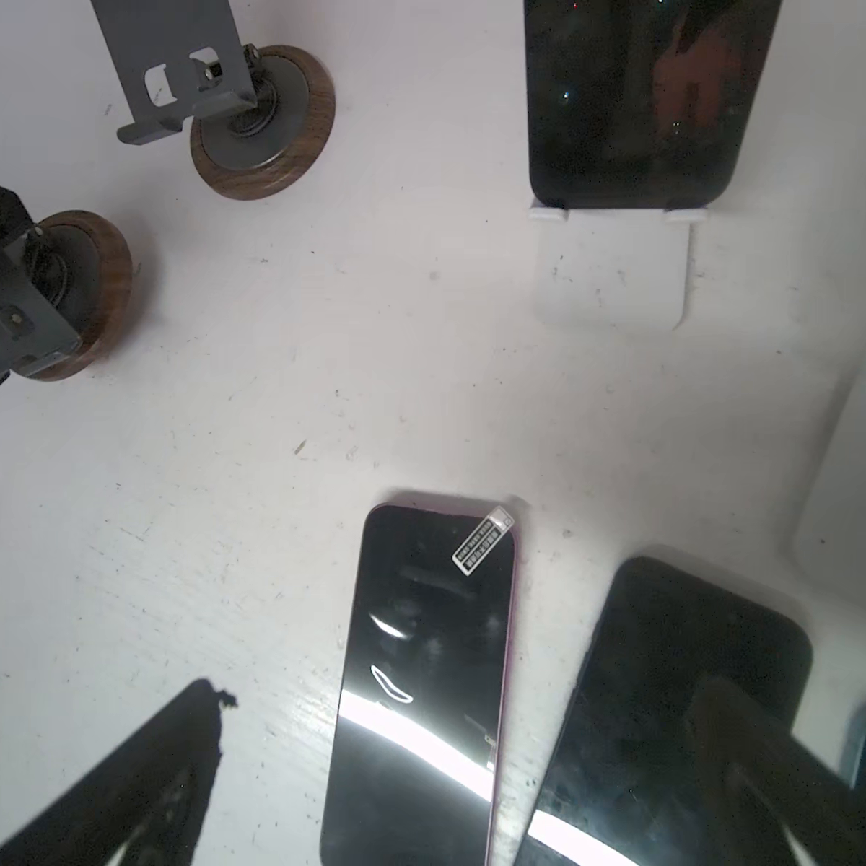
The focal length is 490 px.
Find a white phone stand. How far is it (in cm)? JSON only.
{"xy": [611, 261], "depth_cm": 22.1}
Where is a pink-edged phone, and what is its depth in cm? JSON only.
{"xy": [424, 674], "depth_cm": 20.8}
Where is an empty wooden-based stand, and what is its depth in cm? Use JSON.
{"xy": [87, 291], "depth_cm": 25.8}
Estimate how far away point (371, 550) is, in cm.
22.0
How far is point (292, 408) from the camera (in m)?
0.253
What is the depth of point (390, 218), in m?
0.261
